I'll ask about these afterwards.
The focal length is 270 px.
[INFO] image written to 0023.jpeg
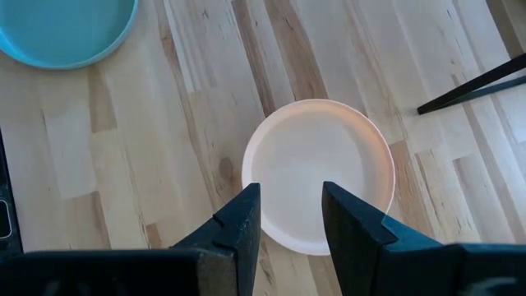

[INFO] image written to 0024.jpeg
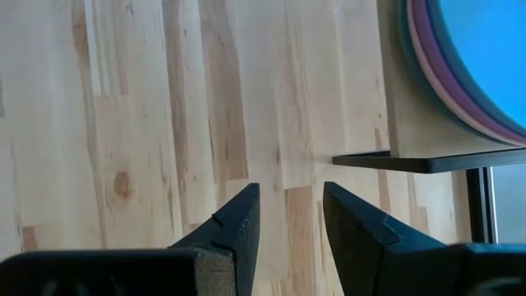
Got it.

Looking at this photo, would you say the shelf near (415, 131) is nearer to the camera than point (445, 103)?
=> No.
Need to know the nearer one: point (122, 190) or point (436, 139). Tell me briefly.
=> point (436, 139)
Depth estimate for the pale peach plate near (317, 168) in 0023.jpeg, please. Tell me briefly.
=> Looks like 13.4 inches.
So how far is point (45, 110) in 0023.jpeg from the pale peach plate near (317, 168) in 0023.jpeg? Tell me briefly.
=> Approximately 13.7 inches.
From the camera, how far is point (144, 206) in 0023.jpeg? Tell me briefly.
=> Estimated at 12.6 inches.
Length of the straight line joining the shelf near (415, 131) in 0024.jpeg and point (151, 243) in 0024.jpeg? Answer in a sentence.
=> I'd say 12.3 inches.
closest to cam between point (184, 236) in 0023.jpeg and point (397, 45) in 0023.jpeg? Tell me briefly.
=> point (184, 236) in 0023.jpeg
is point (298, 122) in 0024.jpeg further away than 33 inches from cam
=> No.
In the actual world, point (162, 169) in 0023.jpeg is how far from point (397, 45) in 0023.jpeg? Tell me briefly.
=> Roughly 14.1 inches.
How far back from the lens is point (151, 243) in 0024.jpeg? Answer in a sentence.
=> The depth is 12.8 inches.
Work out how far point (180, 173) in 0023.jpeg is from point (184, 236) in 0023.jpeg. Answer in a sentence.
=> They're about 3.0 inches apart.
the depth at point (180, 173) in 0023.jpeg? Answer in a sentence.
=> It's roughly 13.0 inches from the lens.
